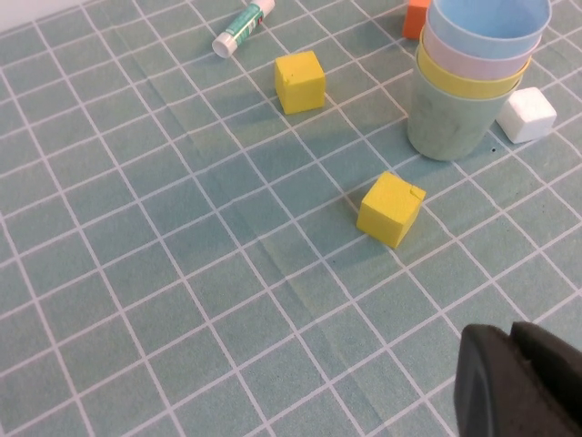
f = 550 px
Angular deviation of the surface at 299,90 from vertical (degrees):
1 degree
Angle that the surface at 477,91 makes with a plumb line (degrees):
8 degrees
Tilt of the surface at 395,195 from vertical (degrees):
89 degrees
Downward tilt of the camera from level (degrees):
58 degrees
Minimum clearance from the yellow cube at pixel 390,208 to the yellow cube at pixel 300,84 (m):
0.102 m
